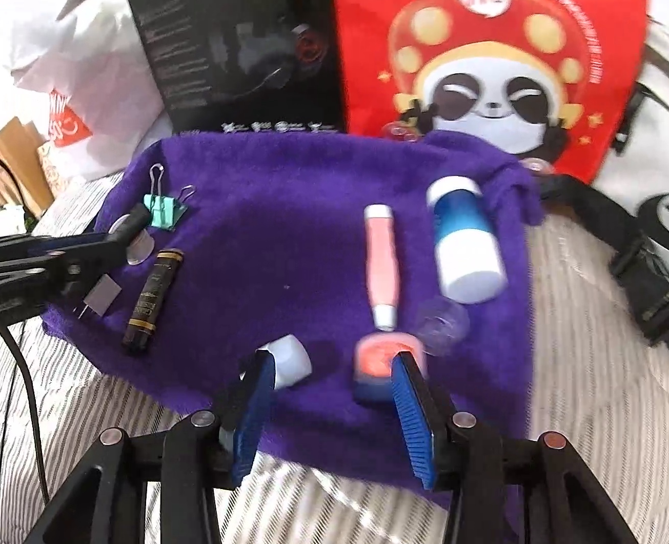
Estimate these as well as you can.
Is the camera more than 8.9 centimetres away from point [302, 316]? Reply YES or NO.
YES
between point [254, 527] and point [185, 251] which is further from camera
point [185, 251]
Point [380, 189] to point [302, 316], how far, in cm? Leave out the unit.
11
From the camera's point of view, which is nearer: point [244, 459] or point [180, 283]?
point [244, 459]
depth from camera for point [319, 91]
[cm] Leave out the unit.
24
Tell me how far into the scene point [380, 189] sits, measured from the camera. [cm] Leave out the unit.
23
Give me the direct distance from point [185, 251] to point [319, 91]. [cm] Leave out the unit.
17
